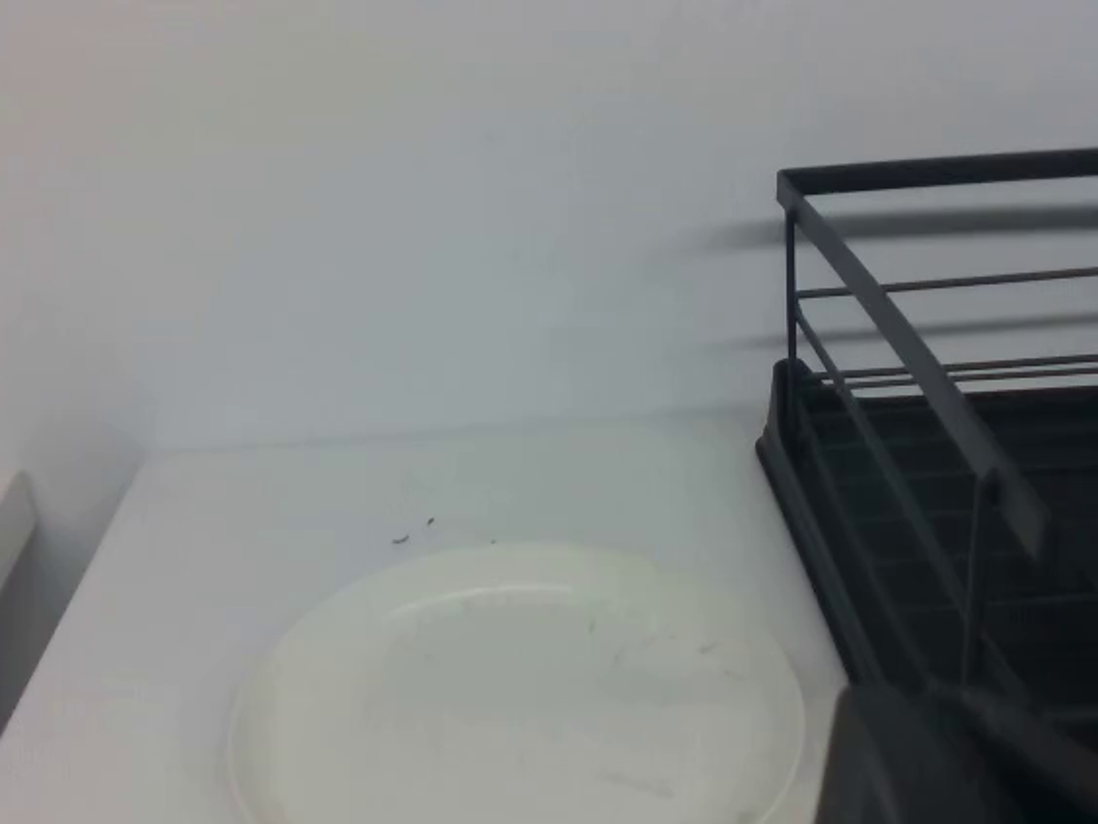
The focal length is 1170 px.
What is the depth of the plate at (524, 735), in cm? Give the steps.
Actual size ~ 19.2 cm
Edge pixels: (230, 745), (802, 727)
Apparent size = sqrt((802 - 230)**2 + (745 - 727)**2) = 572 px
Distance = focal length * actual size / apparent size = 1170 * 19.2 / 572 = 39.3 cm
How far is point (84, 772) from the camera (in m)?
0.407
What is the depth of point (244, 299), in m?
0.561
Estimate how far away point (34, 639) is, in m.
0.662
